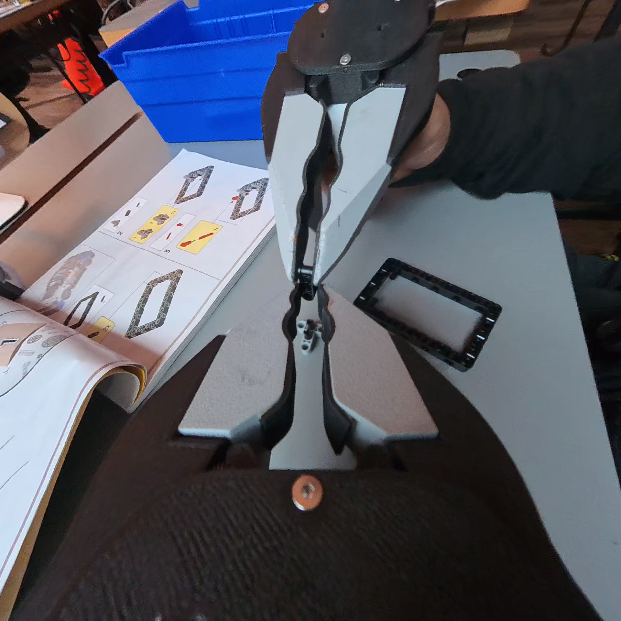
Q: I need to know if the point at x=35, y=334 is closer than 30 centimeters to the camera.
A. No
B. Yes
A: B. Yes
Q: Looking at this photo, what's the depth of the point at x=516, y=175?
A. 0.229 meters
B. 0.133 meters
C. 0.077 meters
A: A. 0.229 meters
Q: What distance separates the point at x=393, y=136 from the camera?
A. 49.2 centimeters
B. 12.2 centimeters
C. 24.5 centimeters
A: B. 12.2 centimeters
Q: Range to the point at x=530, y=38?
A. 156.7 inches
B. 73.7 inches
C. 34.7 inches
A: B. 73.7 inches
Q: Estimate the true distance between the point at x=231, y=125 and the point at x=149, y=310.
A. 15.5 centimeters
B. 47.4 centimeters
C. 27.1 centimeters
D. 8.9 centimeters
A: C. 27.1 centimeters
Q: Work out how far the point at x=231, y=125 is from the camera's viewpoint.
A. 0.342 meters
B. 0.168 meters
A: A. 0.342 meters
